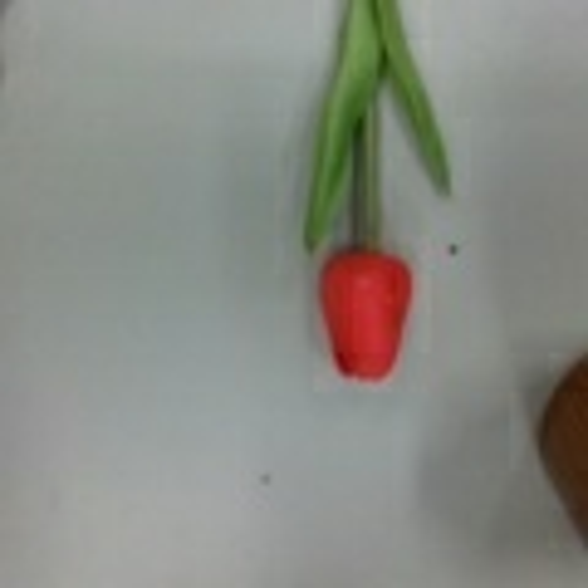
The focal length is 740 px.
[request] Give me the direct distance from the spot at (75, 345) to the vase near (570, 448). A rough figure will do.
[reply] Approximately 19 cm.
[request] Give me the direct distance from the spot at (546, 551) to the spot at (193, 546). A rough figure will do.
[reply] Approximately 15 cm.
[request] Give me the direct distance from the spot at (169, 183) to the spot at (286, 26). A rough figure will do.
[reply] Approximately 7 cm.
